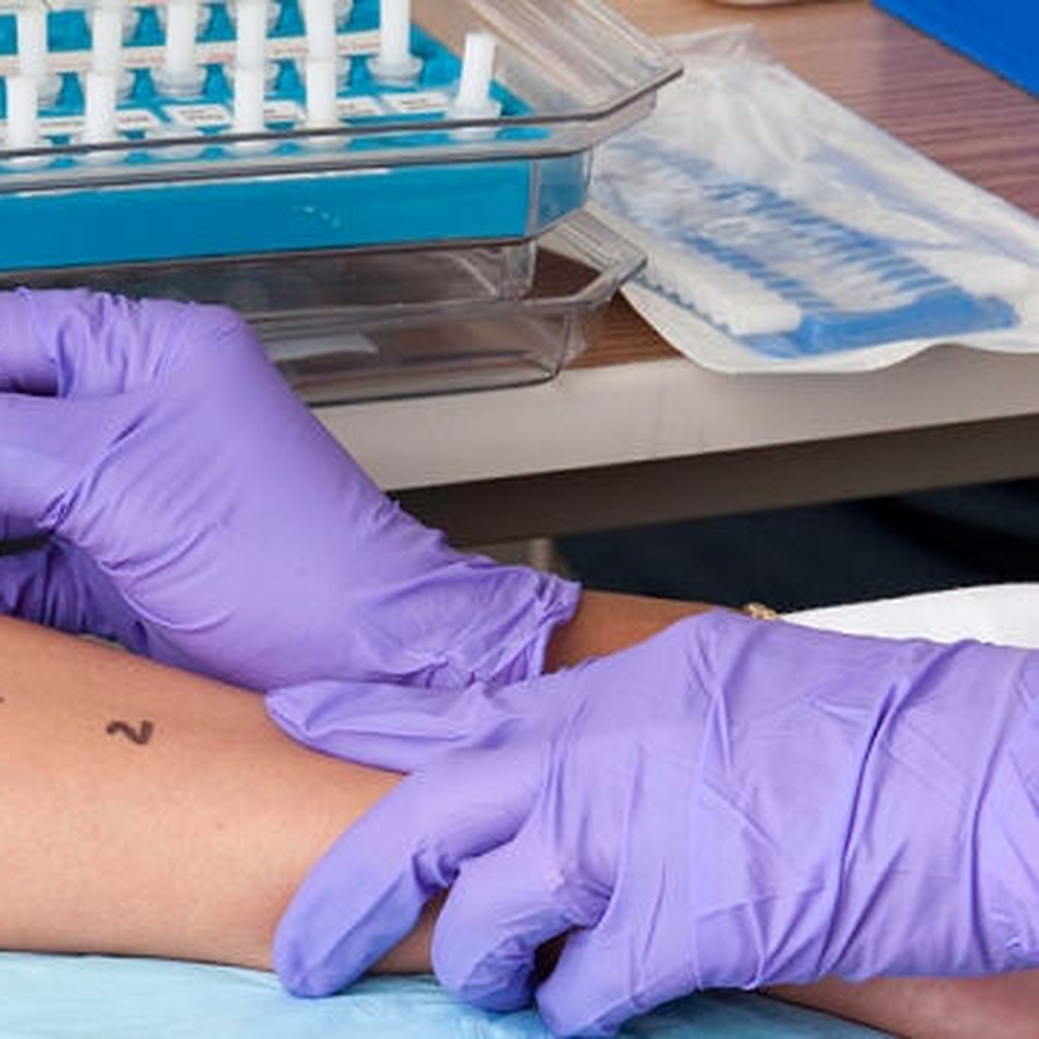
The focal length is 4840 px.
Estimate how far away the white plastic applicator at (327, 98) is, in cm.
124.5
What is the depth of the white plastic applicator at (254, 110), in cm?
123.4
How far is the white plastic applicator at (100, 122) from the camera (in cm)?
121.9
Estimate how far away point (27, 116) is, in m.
1.211
